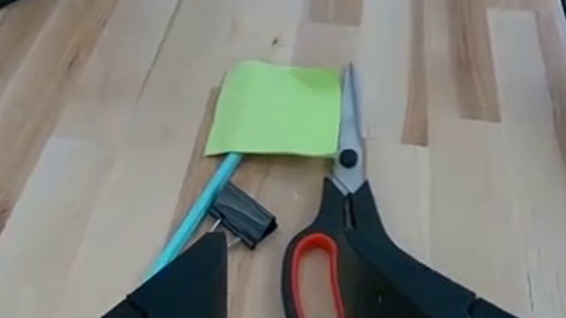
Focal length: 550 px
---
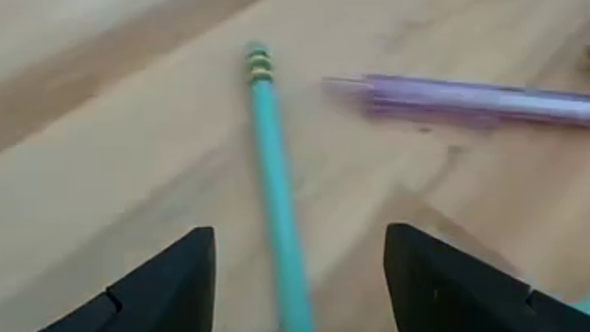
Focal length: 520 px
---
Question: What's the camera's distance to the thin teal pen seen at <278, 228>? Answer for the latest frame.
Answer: 14.2 centimetres

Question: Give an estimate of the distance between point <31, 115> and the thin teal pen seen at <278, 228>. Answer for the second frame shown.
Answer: 9.0 centimetres

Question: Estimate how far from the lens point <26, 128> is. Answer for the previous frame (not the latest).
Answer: 32.0 centimetres

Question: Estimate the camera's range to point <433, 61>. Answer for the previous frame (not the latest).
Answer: 37.2 centimetres

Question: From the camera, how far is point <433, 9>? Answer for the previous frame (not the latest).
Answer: 40.6 centimetres

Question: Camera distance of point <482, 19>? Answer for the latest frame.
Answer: 20.8 centimetres

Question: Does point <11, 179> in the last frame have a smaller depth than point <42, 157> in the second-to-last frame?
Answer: yes

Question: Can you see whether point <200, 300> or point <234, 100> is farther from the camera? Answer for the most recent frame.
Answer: point <234, 100>

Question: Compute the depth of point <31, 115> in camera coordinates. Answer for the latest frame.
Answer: 16.3 centimetres

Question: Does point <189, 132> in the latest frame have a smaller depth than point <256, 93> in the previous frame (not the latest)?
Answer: yes

